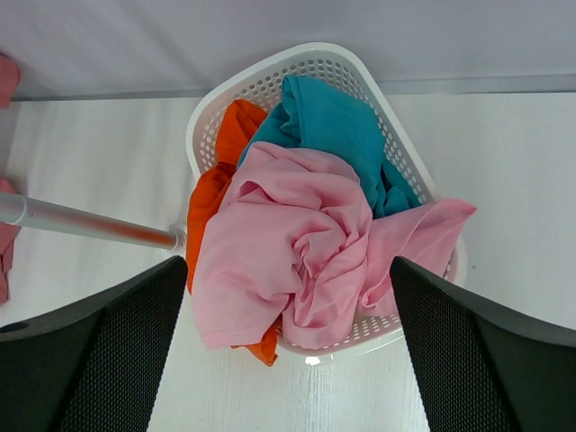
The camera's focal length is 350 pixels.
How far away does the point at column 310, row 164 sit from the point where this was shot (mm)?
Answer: 359
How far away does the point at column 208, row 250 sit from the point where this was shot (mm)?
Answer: 354
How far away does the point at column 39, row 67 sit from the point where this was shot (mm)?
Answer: 529
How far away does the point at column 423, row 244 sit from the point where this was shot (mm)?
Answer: 341
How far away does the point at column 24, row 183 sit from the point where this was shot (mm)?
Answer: 593
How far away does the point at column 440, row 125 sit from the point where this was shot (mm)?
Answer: 472
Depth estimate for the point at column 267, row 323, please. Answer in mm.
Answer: 362
